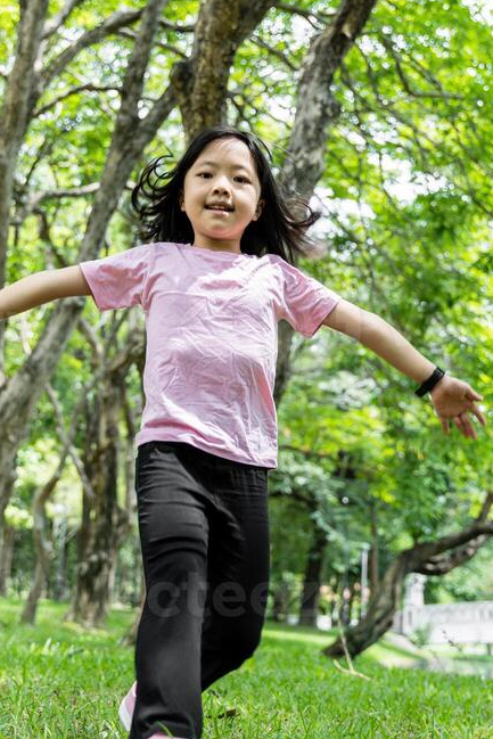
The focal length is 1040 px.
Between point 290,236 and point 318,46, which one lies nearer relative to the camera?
point 290,236

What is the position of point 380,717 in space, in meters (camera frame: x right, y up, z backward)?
(0.53, -1.37, -4.15)

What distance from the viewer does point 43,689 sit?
4193mm

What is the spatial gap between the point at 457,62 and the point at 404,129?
1.50 metres

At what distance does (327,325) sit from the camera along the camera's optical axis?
370 centimetres

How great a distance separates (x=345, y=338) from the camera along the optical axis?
15.5m

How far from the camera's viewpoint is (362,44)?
1208 cm

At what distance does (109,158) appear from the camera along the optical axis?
9.48 metres

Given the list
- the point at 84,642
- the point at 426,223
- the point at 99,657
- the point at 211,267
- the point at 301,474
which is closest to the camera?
the point at 211,267

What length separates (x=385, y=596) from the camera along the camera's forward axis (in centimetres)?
1293

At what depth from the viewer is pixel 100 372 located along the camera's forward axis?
576 inches

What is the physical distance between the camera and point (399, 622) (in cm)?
3164

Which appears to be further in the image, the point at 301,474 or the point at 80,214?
the point at 301,474

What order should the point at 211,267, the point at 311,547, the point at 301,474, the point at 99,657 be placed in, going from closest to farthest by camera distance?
the point at 211,267, the point at 99,657, the point at 301,474, the point at 311,547

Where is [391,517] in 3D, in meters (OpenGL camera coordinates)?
(3.57, -3.65, -26.06)

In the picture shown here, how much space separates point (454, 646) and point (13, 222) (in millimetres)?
8264

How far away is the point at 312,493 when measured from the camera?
88.7ft

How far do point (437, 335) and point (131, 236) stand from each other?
6439mm

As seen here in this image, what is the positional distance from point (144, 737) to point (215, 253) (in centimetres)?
161

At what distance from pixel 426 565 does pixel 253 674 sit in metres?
9.23

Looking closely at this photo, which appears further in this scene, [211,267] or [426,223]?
[426,223]

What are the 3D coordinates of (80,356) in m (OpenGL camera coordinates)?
(-3.51, 0.27, -21.94)

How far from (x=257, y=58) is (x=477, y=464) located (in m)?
5.66
